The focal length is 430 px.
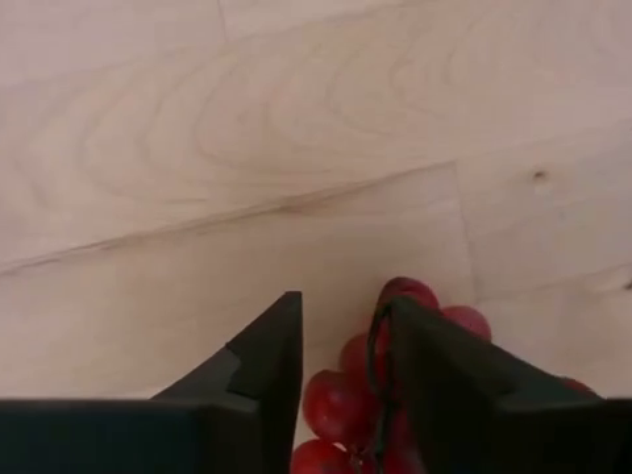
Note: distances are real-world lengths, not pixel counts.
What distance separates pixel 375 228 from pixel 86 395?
0.097 metres

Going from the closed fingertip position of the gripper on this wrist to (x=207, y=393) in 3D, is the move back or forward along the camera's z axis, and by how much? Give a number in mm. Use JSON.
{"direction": "back", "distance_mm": 50}

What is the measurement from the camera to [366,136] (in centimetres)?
12.3

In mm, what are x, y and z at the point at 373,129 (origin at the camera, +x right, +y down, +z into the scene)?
(16, -31, 123)

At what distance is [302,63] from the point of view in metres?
0.118

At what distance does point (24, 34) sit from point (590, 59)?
159mm

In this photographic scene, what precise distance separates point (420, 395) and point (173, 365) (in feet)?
0.244

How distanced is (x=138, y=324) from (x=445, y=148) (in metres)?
0.103

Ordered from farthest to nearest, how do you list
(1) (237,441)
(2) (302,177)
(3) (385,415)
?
1. (2) (302,177)
2. (3) (385,415)
3. (1) (237,441)

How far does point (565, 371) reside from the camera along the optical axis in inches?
5.51

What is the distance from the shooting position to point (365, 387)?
0.347 feet

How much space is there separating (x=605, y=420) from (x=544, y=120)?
0.113 m

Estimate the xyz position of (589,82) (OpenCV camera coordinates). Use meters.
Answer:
(0.082, -0.046, 0.129)

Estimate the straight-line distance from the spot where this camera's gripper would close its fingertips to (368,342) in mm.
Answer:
11

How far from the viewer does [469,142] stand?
12.7 centimetres

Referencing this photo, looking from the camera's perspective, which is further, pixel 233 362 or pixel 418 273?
pixel 418 273

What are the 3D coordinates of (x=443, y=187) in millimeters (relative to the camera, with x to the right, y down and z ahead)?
(37, -15, 127)

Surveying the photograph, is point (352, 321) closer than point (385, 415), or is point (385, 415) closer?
point (385, 415)

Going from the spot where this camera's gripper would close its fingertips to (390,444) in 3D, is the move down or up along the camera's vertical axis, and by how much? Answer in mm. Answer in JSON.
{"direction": "down", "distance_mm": 29}

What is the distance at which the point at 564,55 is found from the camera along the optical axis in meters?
0.127

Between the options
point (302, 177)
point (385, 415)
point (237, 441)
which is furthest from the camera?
point (302, 177)

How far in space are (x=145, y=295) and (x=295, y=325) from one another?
0.055 meters

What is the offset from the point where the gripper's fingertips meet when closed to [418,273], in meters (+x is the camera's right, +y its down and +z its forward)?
(0.023, -0.009, 0.020)

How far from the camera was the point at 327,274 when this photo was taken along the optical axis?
12.6 cm

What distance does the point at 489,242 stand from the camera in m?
0.131

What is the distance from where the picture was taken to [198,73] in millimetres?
115

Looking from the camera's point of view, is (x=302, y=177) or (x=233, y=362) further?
(x=302, y=177)
